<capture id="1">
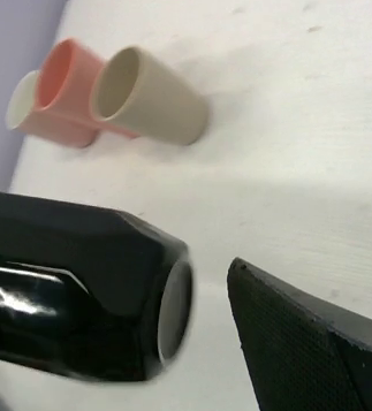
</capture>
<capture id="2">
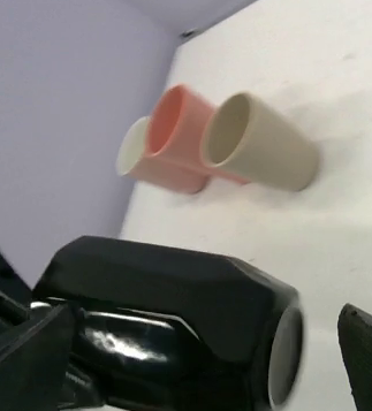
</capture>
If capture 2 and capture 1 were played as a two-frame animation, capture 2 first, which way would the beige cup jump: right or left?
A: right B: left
B
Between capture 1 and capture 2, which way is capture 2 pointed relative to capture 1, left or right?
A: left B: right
A
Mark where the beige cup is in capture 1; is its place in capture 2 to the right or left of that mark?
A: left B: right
B
